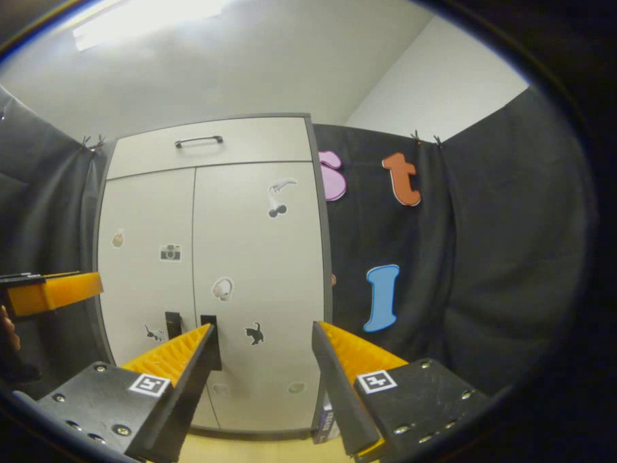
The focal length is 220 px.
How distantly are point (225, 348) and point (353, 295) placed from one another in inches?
20.76

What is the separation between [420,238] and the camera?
0.85 m

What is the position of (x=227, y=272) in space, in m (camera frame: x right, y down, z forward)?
(-0.145, 0.084, 0.371)

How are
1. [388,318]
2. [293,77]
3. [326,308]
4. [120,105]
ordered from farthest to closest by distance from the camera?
[293,77]
[120,105]
[388,318]
[326,308]

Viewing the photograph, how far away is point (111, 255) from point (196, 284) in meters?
0.22

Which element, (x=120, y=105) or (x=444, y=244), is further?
(x=120, y=105)

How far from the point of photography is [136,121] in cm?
156.8

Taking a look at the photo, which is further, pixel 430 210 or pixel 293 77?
pixel 293 77

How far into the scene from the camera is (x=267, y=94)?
6.616ft

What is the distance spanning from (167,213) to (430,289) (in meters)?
0.97

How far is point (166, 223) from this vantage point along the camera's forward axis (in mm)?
366

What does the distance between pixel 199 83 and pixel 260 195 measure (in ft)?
6.97

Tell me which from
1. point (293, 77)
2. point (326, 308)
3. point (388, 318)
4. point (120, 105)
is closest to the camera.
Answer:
point (326, 308)

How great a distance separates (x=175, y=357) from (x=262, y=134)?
0.53m

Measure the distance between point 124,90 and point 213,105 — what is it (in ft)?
3.40

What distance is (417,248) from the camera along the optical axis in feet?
2.77

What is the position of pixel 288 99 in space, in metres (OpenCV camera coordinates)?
(-0.149, -1.797, 2.202)

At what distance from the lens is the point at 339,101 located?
7.901ft

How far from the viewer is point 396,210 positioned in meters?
0.86

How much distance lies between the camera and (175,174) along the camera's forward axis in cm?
39.3

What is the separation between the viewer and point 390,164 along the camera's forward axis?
931 mm

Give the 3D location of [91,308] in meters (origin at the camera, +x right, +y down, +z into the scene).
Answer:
(-0.745, 0.317, 0.438)
